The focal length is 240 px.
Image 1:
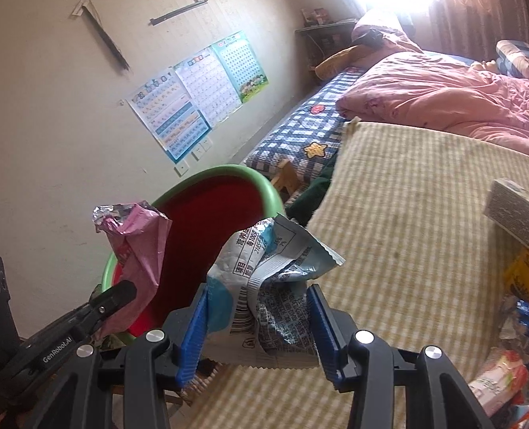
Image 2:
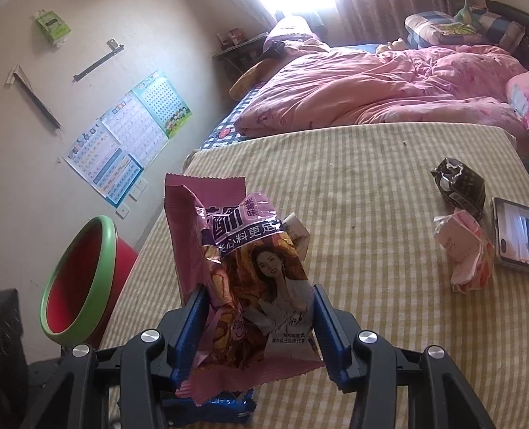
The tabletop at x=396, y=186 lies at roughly 24.1 centimetres from the camera.
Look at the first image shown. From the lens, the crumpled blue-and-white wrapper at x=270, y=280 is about 10.6 centimetres away.
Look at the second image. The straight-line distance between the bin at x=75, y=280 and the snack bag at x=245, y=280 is 50.4 centimetres.
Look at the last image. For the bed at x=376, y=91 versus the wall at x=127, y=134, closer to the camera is the bed.
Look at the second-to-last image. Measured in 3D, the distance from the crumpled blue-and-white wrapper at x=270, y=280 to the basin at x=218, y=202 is 25.7 centimetres.
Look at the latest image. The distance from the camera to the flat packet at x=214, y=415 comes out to 13.9 centimetres.
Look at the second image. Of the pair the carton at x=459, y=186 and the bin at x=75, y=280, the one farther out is the bin.
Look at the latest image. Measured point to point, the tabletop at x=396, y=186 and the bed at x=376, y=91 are 72.5 centimetres apart.
